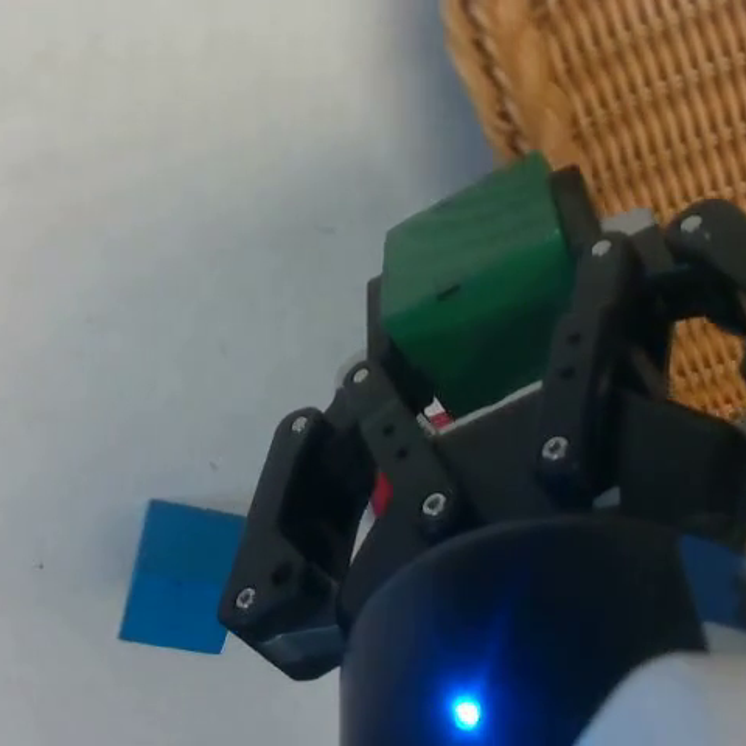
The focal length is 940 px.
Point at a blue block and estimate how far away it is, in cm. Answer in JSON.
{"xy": [188, 544], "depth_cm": 45.0}
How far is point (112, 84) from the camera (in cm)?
34.8
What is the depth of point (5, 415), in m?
0.434
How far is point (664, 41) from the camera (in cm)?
33.3
